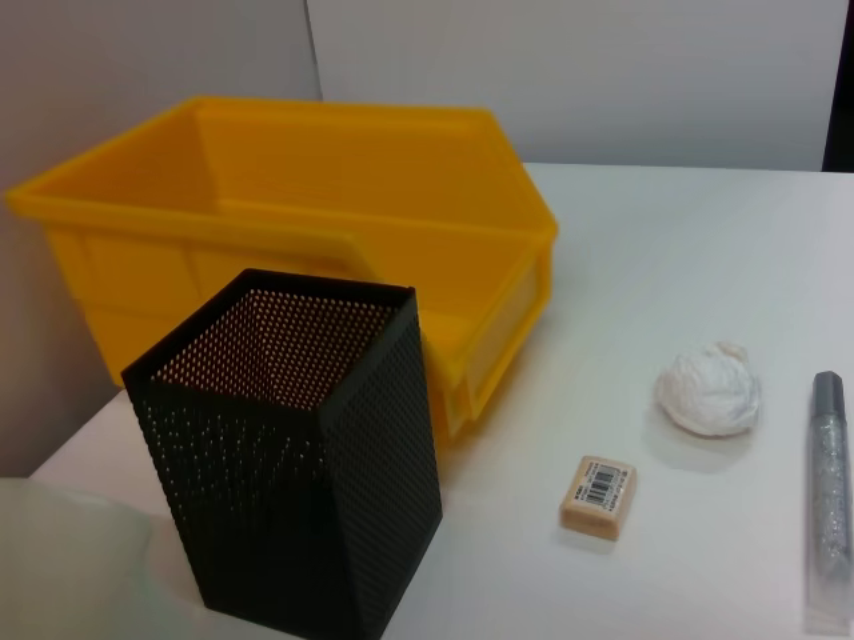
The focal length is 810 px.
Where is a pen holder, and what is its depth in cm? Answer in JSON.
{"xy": [296, 447], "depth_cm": 23.7}
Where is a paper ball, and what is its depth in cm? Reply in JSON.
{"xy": [706, 391], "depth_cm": 34.3}
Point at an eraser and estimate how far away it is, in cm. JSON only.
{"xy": [597, 495], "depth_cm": 31.9}
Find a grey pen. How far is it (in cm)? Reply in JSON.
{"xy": [826, 487], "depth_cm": 31.4}
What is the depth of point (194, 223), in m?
0.33
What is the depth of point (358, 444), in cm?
25.1
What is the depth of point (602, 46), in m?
0.63
